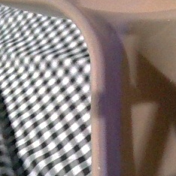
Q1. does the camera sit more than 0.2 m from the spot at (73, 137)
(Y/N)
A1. Y

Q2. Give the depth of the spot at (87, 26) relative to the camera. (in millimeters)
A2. About 76 mm.

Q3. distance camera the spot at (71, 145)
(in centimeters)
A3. About 41 cm.

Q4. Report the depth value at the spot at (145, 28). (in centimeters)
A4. Around 10 cm.

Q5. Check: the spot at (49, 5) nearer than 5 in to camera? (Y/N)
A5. Y

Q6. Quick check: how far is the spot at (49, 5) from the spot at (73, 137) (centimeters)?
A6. Approximately 34 cm.

